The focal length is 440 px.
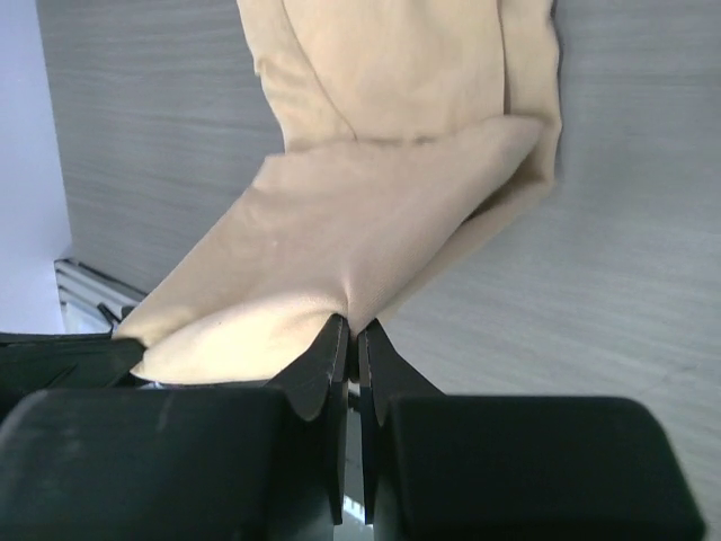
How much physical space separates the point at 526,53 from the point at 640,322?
0.178m

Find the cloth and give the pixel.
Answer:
(372, 214)

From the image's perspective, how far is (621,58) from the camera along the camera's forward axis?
0.241 metres

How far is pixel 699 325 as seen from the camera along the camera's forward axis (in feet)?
0.825

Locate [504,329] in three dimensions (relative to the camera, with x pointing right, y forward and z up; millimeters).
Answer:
(103, 319, -43)

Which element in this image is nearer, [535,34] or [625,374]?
[535,34]

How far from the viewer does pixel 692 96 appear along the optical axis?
0.228 m

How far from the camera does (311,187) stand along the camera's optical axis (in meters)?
0.330

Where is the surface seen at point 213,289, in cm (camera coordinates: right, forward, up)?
(-9.3, 27.6, -1.2)

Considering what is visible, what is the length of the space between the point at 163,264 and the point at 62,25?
0.323 metres

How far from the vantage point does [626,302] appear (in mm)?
270

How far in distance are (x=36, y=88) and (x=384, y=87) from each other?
590 mm

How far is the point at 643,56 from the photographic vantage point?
0.773ft

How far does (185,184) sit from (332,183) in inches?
9.45

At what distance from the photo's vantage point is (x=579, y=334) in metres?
0.290

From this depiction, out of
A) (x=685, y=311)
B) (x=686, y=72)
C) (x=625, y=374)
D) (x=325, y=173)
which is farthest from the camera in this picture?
(x=325, y=173)

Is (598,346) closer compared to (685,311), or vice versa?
(685,311)

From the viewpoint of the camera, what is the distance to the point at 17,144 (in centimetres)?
63.3
